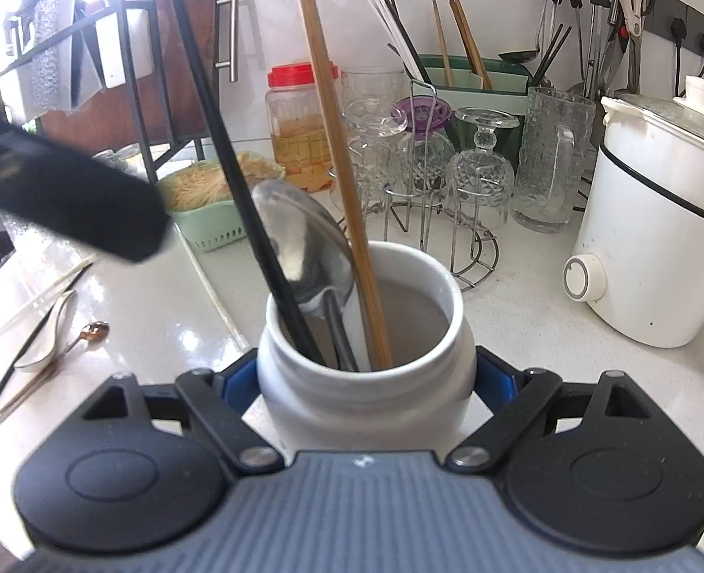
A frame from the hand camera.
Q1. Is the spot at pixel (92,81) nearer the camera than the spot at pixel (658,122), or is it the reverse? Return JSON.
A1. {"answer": "spot at pixel (658,122)"}

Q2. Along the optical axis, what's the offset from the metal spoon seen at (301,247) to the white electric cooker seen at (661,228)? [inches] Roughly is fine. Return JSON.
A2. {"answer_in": 3}

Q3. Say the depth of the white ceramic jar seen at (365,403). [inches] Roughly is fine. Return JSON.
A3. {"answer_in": 4}

